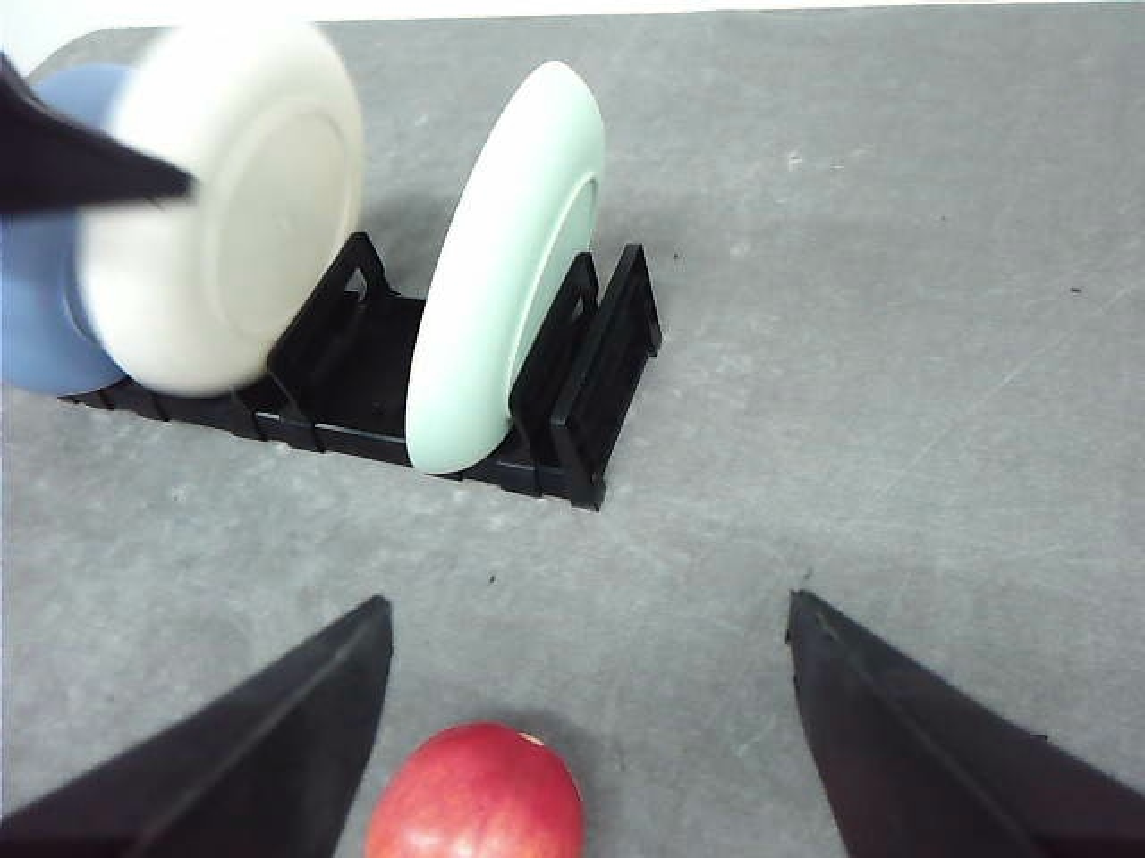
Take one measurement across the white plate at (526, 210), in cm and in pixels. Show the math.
True span: about 17.8 cm
Edges: (419, 467), (584, 82)
Apparent span = sqrt((584 - 419)^2 + (467 - 82)^2) = 419 px
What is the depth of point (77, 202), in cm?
30.7
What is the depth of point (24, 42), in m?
0.917
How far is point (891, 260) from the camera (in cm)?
48.3
